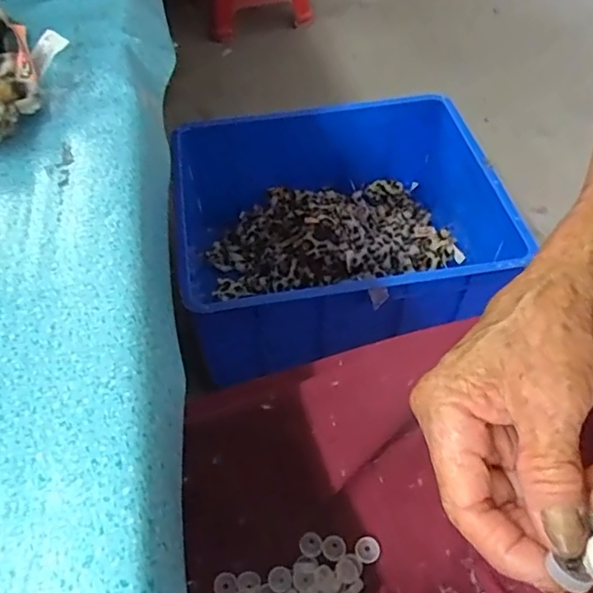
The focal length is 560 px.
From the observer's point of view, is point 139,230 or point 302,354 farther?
point 302,354

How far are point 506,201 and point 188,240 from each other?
67.4 centimetres

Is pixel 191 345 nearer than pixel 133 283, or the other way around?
pixel 133 283

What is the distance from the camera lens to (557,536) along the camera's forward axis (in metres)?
0.20

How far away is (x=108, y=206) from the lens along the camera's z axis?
1.075 ft

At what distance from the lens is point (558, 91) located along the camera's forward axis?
5.766 feet

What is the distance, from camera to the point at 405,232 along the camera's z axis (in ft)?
4.20

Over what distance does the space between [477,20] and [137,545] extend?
2.10 metres

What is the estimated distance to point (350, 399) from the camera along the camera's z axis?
40.6 cm

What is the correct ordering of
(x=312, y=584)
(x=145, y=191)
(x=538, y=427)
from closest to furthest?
(x=538, y=427), (x=145, y=191), (x=312, y=584)

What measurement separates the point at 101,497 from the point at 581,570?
181mm

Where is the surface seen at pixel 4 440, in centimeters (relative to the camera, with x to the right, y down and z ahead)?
(-12.5, 6.2, 24.2)

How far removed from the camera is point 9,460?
236 mm

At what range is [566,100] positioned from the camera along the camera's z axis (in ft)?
5.74

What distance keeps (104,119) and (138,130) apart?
25 mm

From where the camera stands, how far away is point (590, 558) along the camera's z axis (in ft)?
0.64

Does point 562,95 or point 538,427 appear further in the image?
point 562,95

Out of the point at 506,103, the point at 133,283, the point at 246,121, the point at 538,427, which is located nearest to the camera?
the point at 538,427

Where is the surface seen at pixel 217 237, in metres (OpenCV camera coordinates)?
(-0.180, -0.135, 1.295)

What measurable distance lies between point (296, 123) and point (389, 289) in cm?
45.2

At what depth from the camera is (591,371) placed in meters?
0.21

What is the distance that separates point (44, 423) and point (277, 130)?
0.98 meters

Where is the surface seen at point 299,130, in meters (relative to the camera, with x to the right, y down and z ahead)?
(0.006, -0.343, 1.167)
